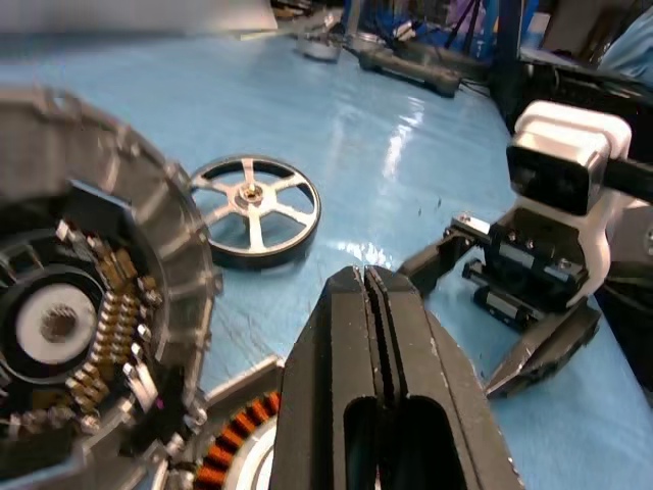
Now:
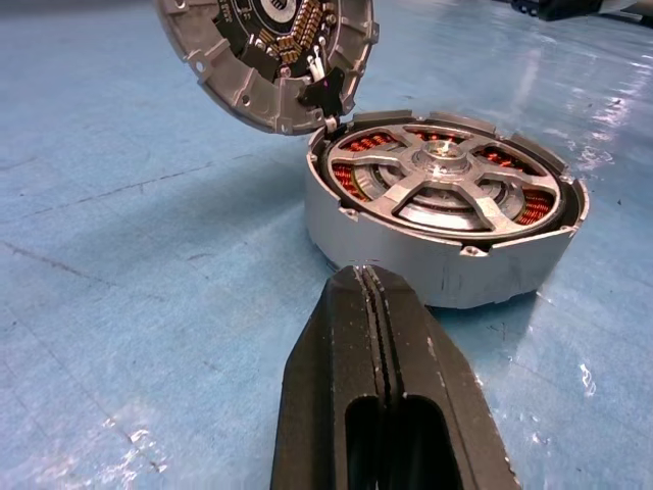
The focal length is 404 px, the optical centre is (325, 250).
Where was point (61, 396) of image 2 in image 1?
out of view
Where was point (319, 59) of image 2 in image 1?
[144, 367]
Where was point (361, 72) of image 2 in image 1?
[207, 346]
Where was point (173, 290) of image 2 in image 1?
out of view
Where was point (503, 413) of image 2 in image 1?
out of view
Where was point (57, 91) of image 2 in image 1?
out of view
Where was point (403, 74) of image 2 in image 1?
hidden
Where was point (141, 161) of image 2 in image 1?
out of view
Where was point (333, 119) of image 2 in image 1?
[177, 439]
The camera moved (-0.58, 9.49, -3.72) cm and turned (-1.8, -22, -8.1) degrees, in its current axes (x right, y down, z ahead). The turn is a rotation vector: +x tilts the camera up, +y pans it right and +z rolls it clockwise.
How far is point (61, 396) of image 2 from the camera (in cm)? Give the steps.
Same point in image 1: out of view, so can't triangulate
Depth by eye: about 9.8 cm
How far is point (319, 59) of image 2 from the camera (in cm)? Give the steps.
Same point in image 1: (144, 367)
Lens distortion: small
Corrected for the turn = (144, 367) rotated by (1.8, 22, 8.1) degrees = (298, 330)
Shift in y = 330 - 59 = 271 px
Pixels from centre = 330 - 250 = 80 px
Depth = (focal length * move down - pixels from centre * move ahead) / shift = (404 * 9.49 - 80 * (-3.72)) / 271 = (3833.96 - (-297.6)) / 271 = 4131.56 / 271 = 15.2 cm
